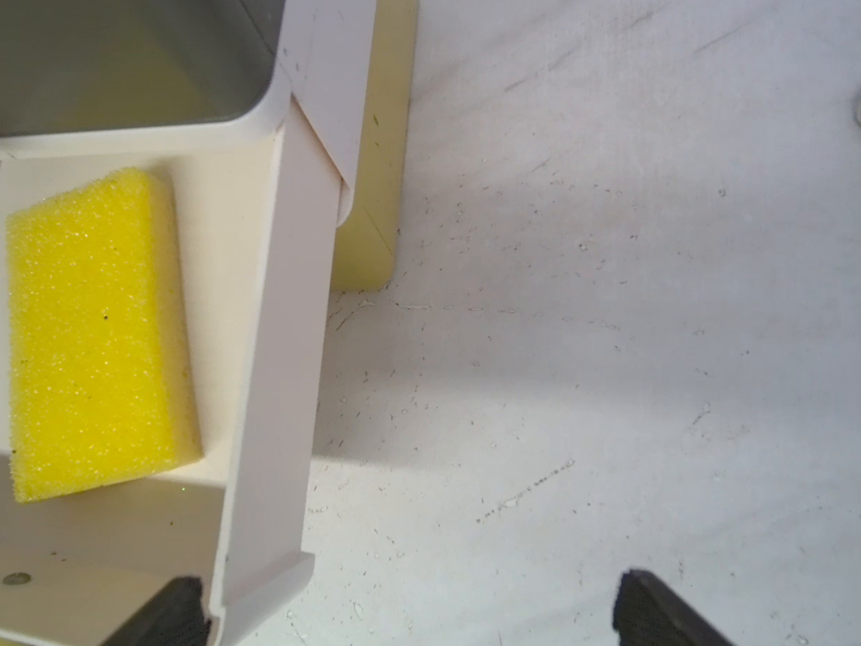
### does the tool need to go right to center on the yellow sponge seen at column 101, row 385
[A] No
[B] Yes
A

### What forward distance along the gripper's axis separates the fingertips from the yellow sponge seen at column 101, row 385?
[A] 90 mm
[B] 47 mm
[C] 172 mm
A

